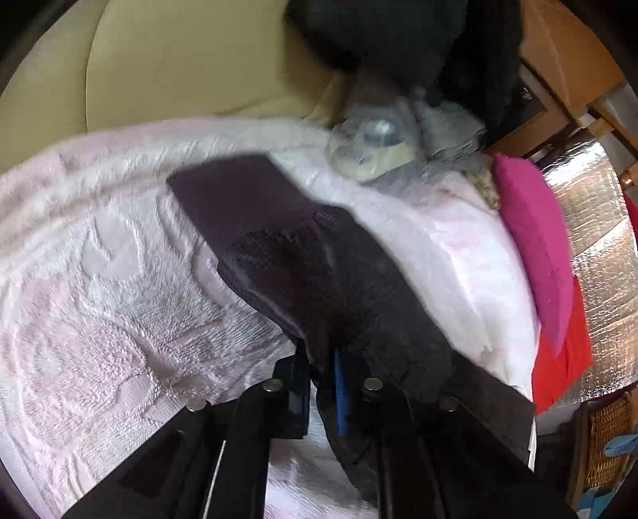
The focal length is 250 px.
Measured in 3D, the distance from the spot at pixel 225,337 to the spot at pixel 151,264 is 2.5 in.
Of the spot at pixel 182,225 and the spot at pixel 182,383, the camera is closer to the spot at pixel 182,383.
The estimated depth of the spot at pixel 151,264 from the camera is 4.9 in.
Seen from the camera, the spot at pixel 498,217 lies at a depth of 13.3 in.
